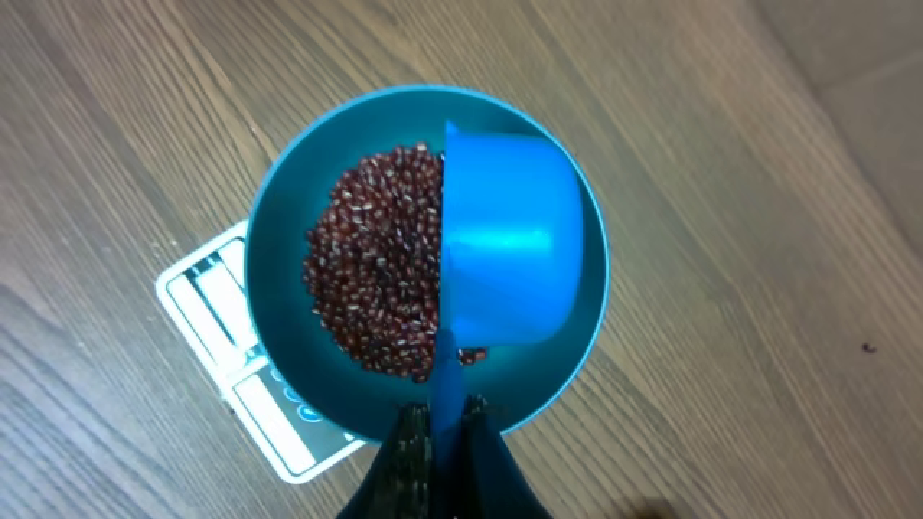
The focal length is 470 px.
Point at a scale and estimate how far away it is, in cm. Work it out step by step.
Position in the image: (303, 444)
Endpoints: (197, 250), (316, 474)
Span in pixels = sqrt((316 - 197)^2 + (474 - 250)^2) = 254 px
Actual span: about 15.3 cm
Distance = focal length * actual span / span in pixels = 470 * 15.3 / 254 = 28.3 cm
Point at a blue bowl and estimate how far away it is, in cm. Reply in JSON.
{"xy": [398, 116], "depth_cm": 23.4}
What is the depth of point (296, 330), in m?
0.23
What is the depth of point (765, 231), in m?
0.35
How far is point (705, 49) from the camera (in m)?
0.36
